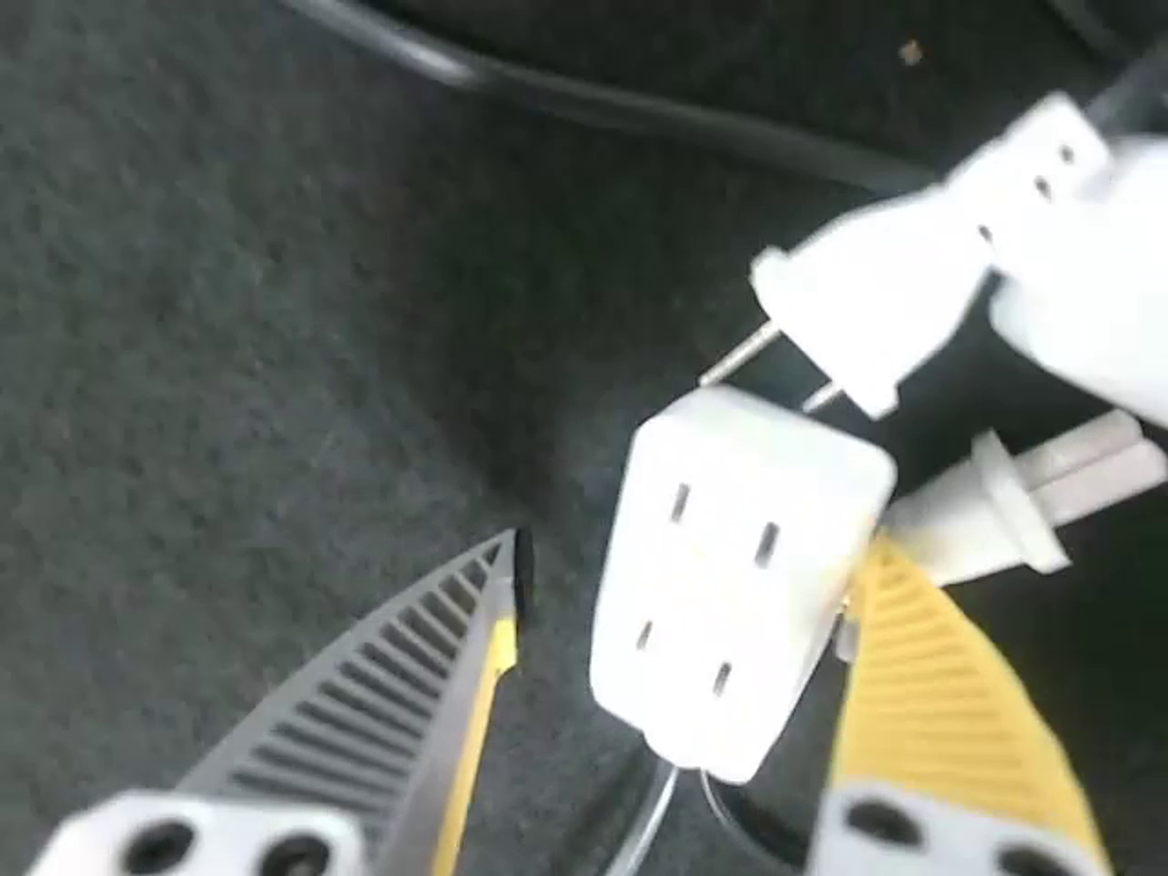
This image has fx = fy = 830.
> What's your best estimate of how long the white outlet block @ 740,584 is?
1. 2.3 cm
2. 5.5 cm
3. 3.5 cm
2.
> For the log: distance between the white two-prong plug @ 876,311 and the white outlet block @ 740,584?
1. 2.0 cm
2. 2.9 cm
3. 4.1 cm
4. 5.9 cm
3.
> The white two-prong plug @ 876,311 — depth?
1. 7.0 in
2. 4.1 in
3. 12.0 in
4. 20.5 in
2.
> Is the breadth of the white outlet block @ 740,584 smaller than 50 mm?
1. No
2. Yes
2.
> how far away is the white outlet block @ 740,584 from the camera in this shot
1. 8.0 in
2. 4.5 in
2.
